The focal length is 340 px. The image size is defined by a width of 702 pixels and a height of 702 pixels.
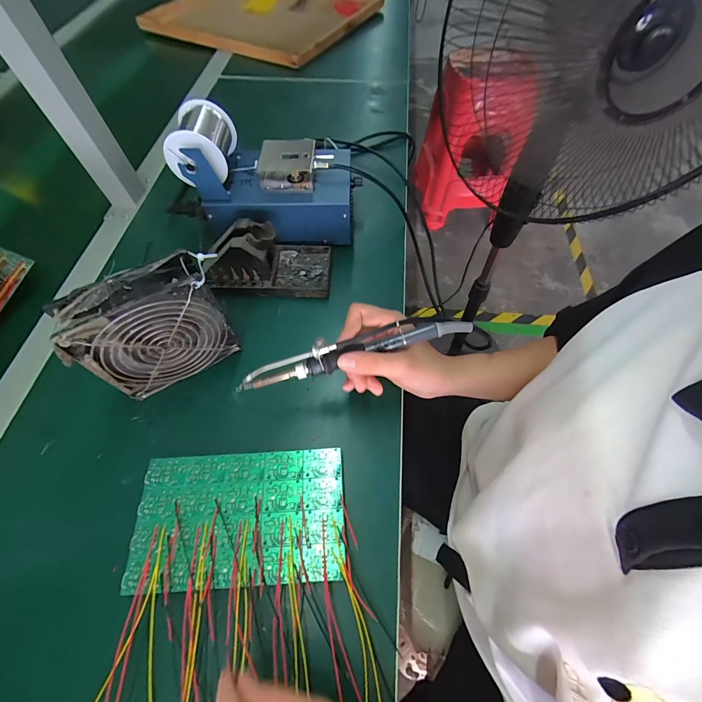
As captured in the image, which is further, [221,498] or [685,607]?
[221,498]

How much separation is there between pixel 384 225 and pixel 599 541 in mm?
434

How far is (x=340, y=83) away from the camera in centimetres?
70.2

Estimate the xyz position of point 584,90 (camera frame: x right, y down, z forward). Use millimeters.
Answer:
(246, -275, 359)

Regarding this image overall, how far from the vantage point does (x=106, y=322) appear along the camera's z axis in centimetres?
26.8

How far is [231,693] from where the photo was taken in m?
0.198

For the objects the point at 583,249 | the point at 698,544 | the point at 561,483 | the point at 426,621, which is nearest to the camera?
the point at 698,544

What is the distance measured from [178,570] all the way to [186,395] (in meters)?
0.159

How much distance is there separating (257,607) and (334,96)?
809mm

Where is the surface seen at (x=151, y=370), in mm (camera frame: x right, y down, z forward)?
(-195, 19, 332)

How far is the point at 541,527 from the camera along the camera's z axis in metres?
0.236

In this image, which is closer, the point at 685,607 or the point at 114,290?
the point at 685,607

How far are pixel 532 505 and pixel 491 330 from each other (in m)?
1.112

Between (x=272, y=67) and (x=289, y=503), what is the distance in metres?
0.877

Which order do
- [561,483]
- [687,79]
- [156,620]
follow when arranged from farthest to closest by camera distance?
[687,79]
[156,620]
[561,483]

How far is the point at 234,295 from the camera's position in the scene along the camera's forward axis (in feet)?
1.366

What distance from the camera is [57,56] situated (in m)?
0.375

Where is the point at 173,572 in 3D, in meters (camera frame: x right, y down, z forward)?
(-0.140, 0.176, 0.270)

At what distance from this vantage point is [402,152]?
0.580m

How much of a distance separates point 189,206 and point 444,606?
0.651 m

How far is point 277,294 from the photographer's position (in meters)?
0.415

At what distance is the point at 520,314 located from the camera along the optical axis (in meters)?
1.327

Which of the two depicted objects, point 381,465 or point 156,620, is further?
point 381,465
